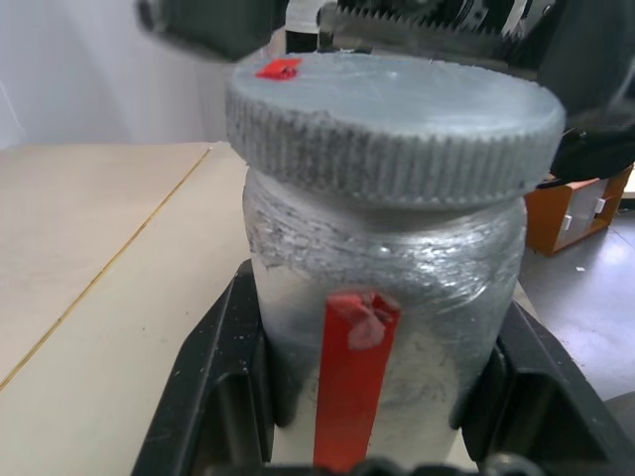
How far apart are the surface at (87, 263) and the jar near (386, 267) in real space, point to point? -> Roughly 40.3 cm.
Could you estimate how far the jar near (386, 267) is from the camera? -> That's 5.3 cm.
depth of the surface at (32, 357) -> 28.0 cm, roughly.
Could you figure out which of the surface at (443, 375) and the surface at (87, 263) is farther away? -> The surface at (87, 263), I'd say.
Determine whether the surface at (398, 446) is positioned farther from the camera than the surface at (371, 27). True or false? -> False.
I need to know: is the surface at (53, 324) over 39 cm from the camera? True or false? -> False.
